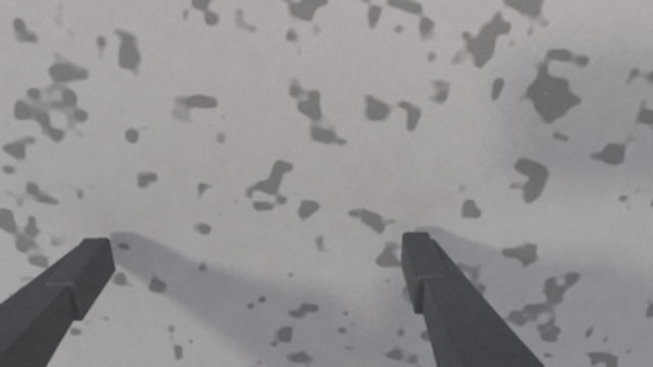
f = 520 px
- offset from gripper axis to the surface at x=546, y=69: 6.7 centimetres to the right, 4.3 centimetres up
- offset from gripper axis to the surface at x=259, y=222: 0.0 centimetres to the right, 0.5 centimetres up
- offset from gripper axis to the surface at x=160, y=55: 2.0 centimetres to the left, 4.6 centimetres up
